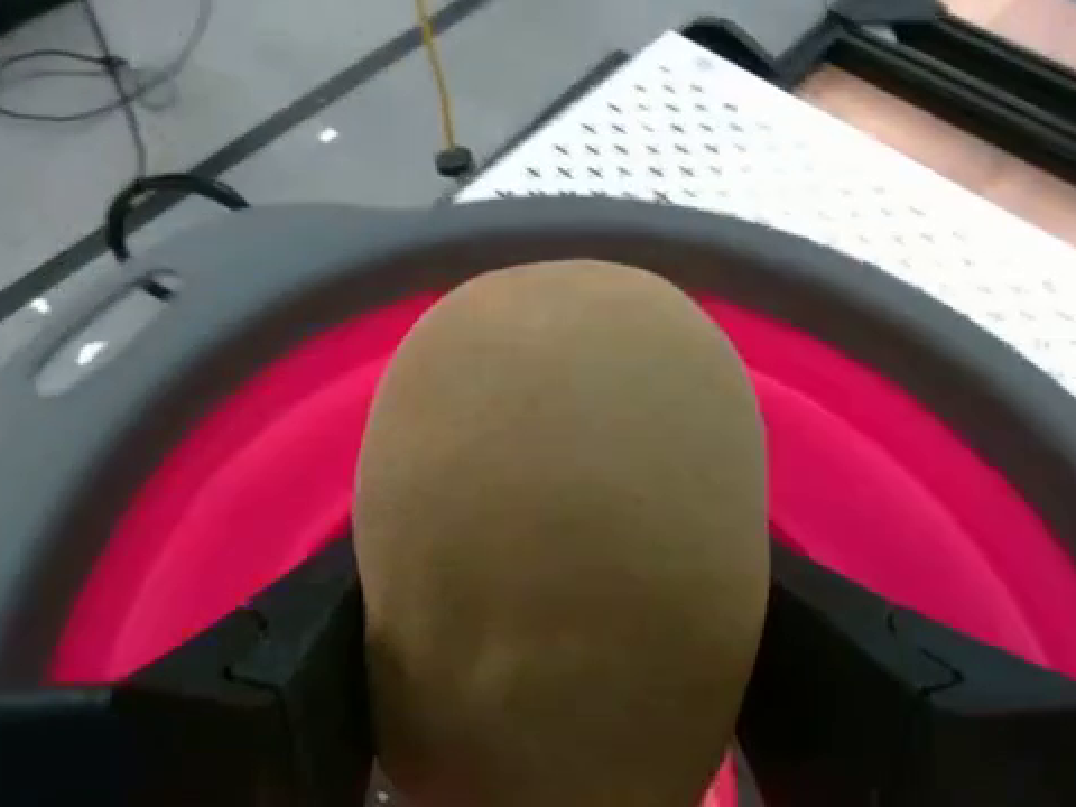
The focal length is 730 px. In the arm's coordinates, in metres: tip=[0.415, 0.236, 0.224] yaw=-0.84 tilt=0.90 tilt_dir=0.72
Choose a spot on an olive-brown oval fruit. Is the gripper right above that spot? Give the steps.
Olive-brown oval fruit: at (561, 505)
Going straight down, the gripper lands at: (541, 537)
Gap right in the picture ~ -0.002 m
Gap up in the picture ~ -0.011 m, after correcting for the viewing angle (in raw pixels, the point is above the landing spot)
Picture right, in the arm's axes = (cos(yaw), sin(yaw)) = (cos(-0.84), sin(-0.84)) = (0.667, -0.745)
Picture up, in the arm's axes = (-sin(yaw), cos(yaw)) = (0.745, 0.667)
Move = gap right * picture right + gap up * picture up = -0.002 * (0.667, -0.745) + (-0.011) * (0.745, 0.667) = (-0.010, -0.006) m
New position = tip + move = (0.415, 0.236) + (-0.010, -0.006) = (0.405, 0.230) m
Distance to move = sqrt((-0.010)**2 + (-0.006)**2) = 0.012 m
Lined up (within 0.02 m)? 0.012 < 0.02, so yes
